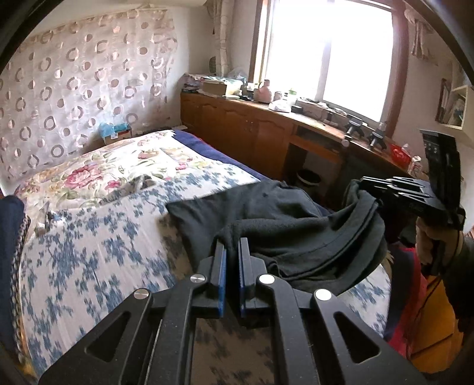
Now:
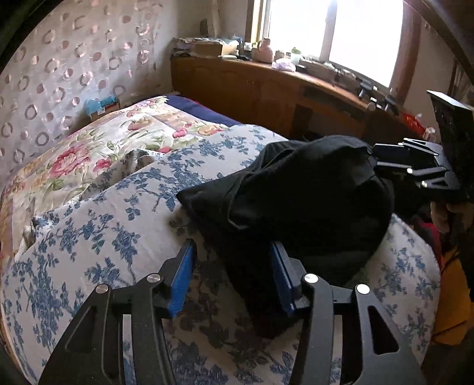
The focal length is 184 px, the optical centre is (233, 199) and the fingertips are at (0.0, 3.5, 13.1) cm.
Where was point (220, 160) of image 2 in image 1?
[198, 188]
